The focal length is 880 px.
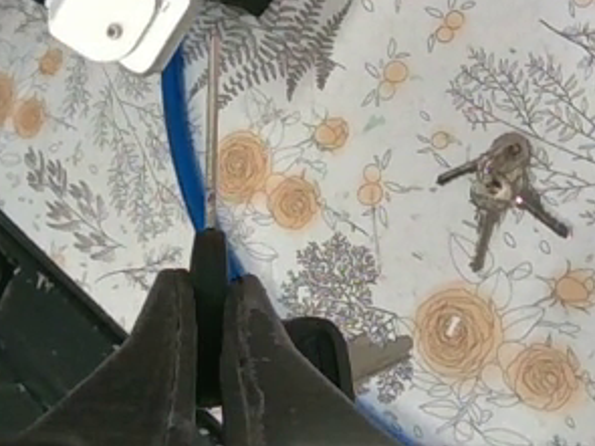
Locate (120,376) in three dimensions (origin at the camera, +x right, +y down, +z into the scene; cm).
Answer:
(-2.0, 1.7, 9.5)

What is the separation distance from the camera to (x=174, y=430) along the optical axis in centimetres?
8.1

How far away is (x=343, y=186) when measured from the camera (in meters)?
0.43

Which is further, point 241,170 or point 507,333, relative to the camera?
point 241,170

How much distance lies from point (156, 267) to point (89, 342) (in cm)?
6.1

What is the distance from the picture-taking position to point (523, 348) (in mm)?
379

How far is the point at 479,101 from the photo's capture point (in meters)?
0.41

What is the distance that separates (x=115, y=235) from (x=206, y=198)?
0.07 meters

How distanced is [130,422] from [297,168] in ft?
1.22

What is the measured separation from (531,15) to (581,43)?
2.7 cm

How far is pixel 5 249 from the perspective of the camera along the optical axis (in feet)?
1.79

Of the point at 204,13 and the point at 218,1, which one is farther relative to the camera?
the point at 204,13

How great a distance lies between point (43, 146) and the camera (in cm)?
54.8

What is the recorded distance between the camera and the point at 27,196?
1.797ft

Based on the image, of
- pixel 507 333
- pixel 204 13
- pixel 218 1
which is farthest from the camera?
pixel 204 13

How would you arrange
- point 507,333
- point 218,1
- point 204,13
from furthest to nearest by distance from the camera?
point 204,13
point 218,1
point 507,333

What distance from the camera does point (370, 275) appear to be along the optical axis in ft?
1.38

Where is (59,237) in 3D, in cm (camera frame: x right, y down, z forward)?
(-14.7, 0.9, 52.8)

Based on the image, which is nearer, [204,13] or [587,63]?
[587,63]

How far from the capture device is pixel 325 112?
0.45m

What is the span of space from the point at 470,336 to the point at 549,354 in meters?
0.03

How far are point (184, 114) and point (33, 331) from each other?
164mm

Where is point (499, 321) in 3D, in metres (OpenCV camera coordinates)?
(0.085, 0.042, 0.386)
